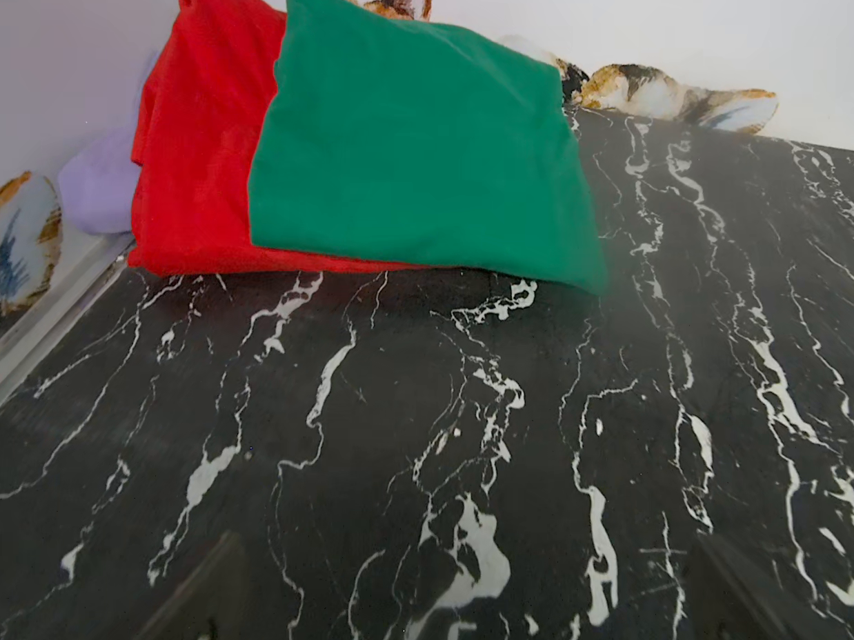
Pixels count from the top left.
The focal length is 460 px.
The green cloth at <415, 161> is roughly 208 mm across.
The green cloth at <415, 161> has a depth from the camera of 279 mm.
The estimated distance from the lilac cloth at <98, 178> to the green cloth at <415, 161> is 205 mm.
In camera coordinates, the lilac cloth at <98, 178> has a depth of 295 mm.
